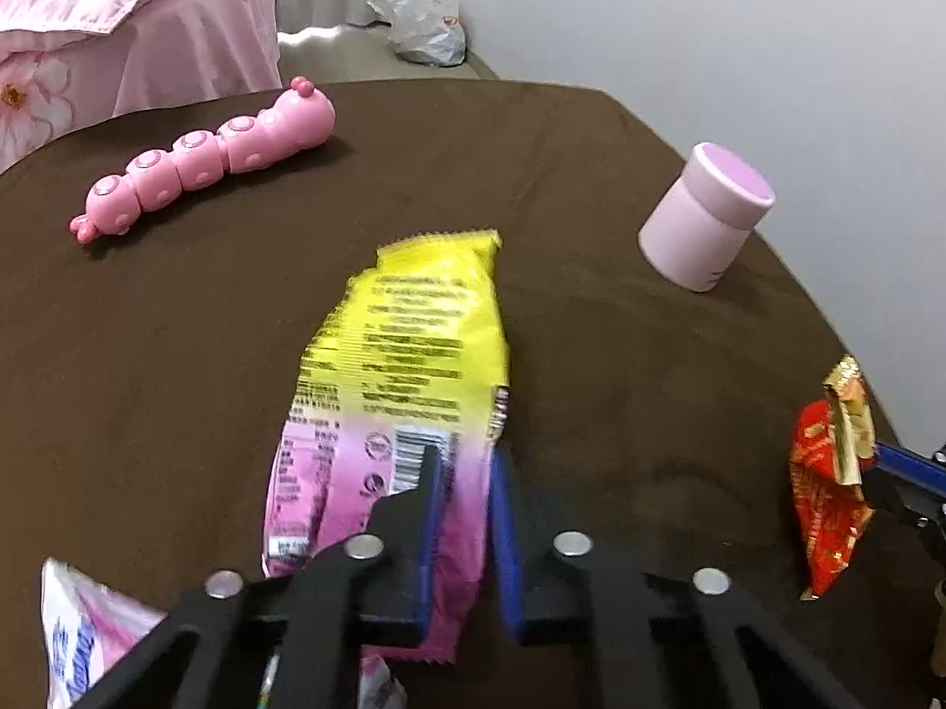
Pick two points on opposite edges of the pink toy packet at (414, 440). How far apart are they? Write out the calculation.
True size ≈ 5.6 cm
Endpoints: (287, 422), (492, 451)
Size in pixels = √((492 - 287)² + (451 - 422)²) = 207 px
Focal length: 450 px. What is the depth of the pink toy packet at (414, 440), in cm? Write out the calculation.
Depth = focal length · true size / size in pixels = 450 · 5.6 / 207 = 12.2 cm
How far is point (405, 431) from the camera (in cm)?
11.6
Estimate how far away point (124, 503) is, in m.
0.11
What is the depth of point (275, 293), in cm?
16.2
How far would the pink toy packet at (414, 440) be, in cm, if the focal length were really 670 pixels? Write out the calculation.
Depth = focal length · true size / size in pixels = 670 · 5.6 / 207 = 18.1 cm
